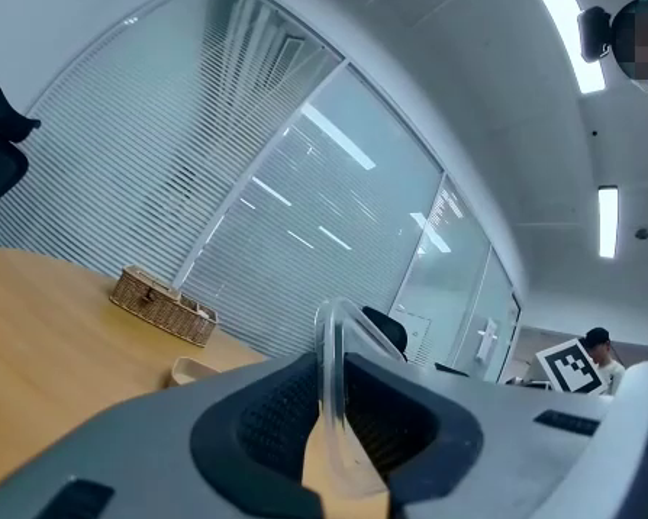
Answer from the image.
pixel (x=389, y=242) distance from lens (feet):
4
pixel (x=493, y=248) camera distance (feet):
7
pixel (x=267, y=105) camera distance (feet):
3
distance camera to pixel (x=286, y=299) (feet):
3
